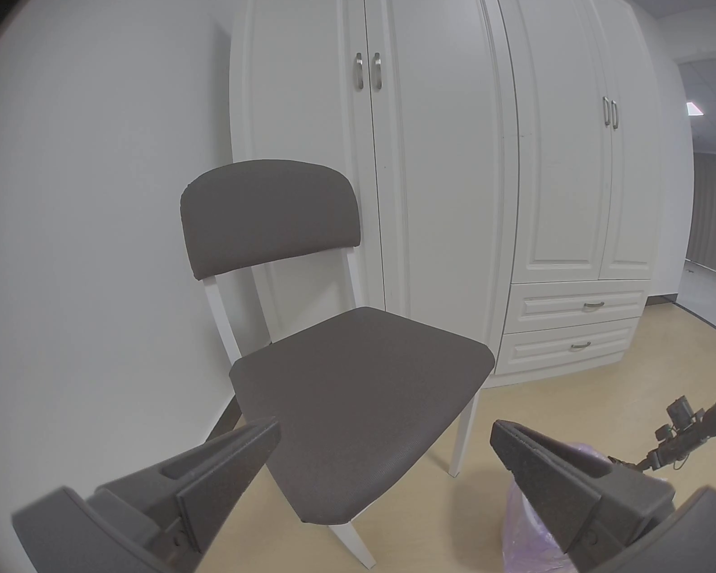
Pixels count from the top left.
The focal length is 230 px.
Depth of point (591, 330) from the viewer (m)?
About 0.653 m from the camera.

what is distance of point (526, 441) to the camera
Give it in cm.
Point (526, 441) sits about 5.8 cm away.

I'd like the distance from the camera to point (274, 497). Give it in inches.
Its depth is about 19.3 in.

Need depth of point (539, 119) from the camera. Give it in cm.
47.0 cm, roughly.

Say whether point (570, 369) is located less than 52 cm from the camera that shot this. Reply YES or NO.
NO

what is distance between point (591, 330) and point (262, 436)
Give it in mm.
Around 1130 mm, point to point.

